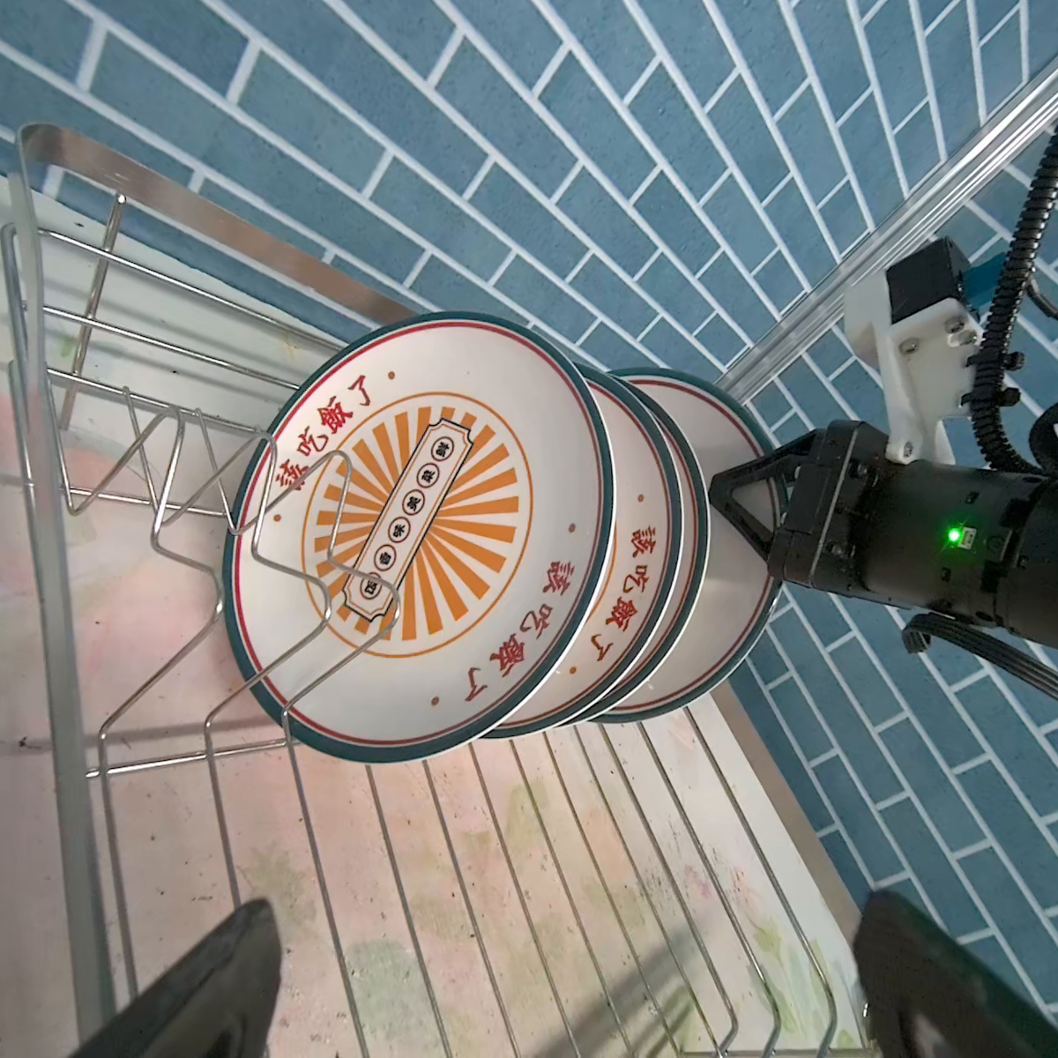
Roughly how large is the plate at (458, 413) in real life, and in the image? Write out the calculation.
True size ~ 18.1 cm
Edges: (333, 753), (506, 322)
Apparent size = sqrt((506 - 333)**2 + (753 - 322)**2) = 464 px
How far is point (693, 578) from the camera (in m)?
0.275
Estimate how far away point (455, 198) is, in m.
0.457
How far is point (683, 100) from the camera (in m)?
0.465
